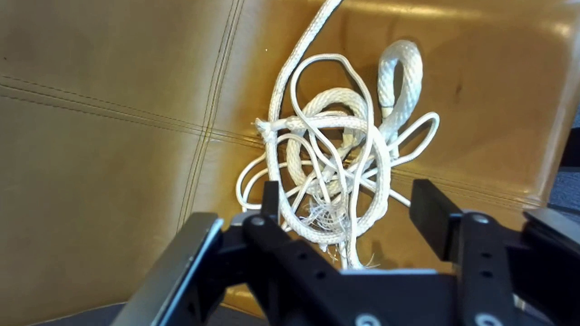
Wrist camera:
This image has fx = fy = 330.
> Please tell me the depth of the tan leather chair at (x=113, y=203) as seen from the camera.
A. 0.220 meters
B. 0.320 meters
B
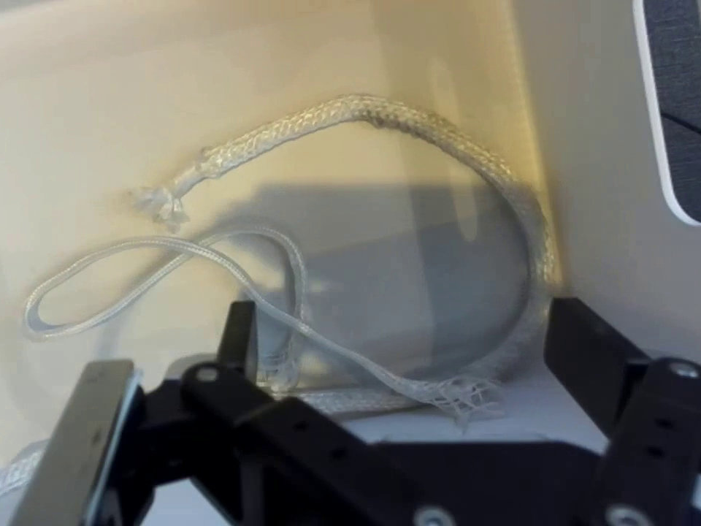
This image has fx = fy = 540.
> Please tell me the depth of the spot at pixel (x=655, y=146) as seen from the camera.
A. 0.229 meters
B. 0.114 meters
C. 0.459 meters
A
